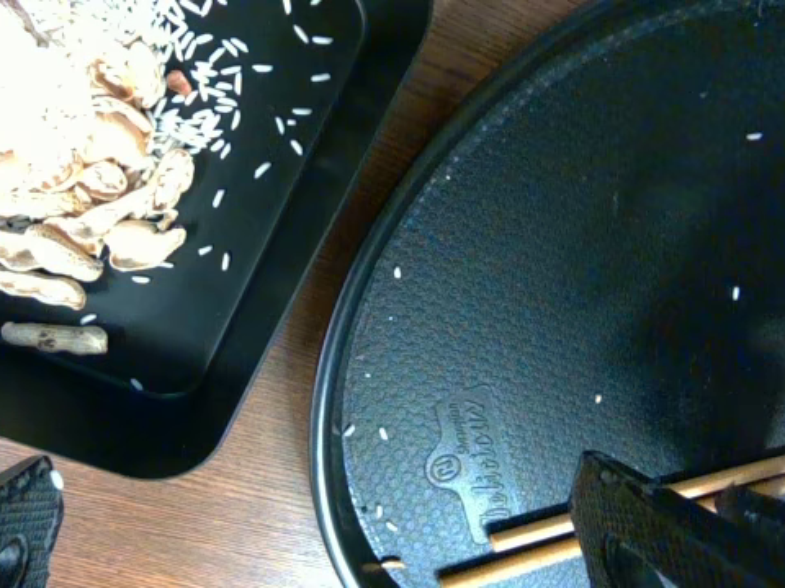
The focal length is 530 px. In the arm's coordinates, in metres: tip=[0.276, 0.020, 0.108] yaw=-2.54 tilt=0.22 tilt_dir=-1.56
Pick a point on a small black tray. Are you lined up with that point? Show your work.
Small black tray: at (272, 245)
Going straight down, the gripper lands at: (283, 327)
Offset right in the image ~ -0.001 m
Offset up in the image ~ 0.021 m
Image right, in the arm's axes = (cos(yaw), sin(yaw)) = (cos(-2.54), sin(-2.54)) = (-0.824, -0.566)
Image up, in the arm's axes = (-sin(yaw), cos(yaw)) = (0.566, -0.824)
Move = offset right * image right + offset up * image up = -0.001 * (-0.824, -0.566) + 0.021 * (0.566, -0.824) = (0.013, -0.017) m
Target = tip + move = (0.276, 0.020) + (0.013, -0.017) = (0.289, 0.003) m
Distance to move = sqrt(0.013**2 + (-0.017)**2) = 0.021 m
Lined up (within 0.02 m)? 0.021 >= 0.02, so no
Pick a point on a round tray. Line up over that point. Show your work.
Round tray: at (614, 245)
Going straight down, the gripper lands at: (283, 327)
Offset right in the image ~ 0.142 m
Offset up in the image ~ 0.020 m
Image right, in the arm's axes = (cos(yaw), sin(yaw)) = (cos(-2.54), sin(-2.54)) = (-0.824, -0.566)
Image up, in the arm's axes = (-sin(yaw), cos(yaw)) = (0.566, -0.824)
Move = offset right * image right + offset up * image up = 0.142 * (-0.824, -0.566) + 0.020 * (0.566, -0.824) = (-0.106, -0.097) m
Target = tip + move = (0.276, 0.020) + (-0.106, -0.097) = (0.170, -0.077) m
Distance to move = sqrt((-0.106)**2 + (-0.097)**2) = 0.144 m
Lined up already (within 0.02 m)? 0.144 >= 0.02, so no
